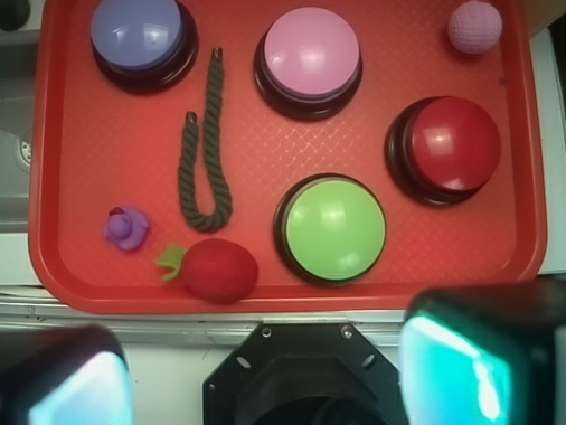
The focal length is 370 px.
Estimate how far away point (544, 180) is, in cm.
28.8
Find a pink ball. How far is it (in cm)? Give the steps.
Pixel: (474, 25)
Endpoints: (474, 0), (474, 53)
Apparent span = 53 - 0 = 53 px
Actual span ~ 4.2 cm
Depth = focal length * actual span / apparent span = 370 * 4.2 / 53 = 29.3 cm
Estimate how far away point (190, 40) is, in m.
0.29
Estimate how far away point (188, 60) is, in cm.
29.7
